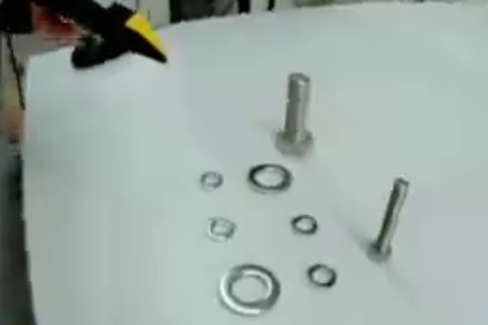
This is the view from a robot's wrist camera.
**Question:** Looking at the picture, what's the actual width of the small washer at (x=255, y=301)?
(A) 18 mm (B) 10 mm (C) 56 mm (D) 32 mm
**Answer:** (D) 32 mm

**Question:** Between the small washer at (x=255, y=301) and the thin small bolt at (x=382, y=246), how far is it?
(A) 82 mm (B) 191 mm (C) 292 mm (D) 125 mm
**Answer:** (A) 82 mm

